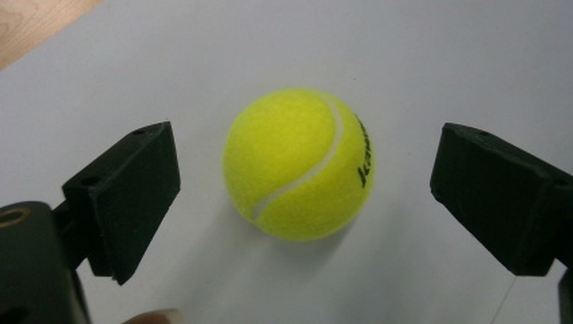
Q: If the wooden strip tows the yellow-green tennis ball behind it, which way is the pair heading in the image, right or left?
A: left
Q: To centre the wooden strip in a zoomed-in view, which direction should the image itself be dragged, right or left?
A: right
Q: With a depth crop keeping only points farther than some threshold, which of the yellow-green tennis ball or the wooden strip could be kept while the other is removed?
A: the wooden strip
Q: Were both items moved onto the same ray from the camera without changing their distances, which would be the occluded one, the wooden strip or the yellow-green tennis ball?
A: the wooden strip
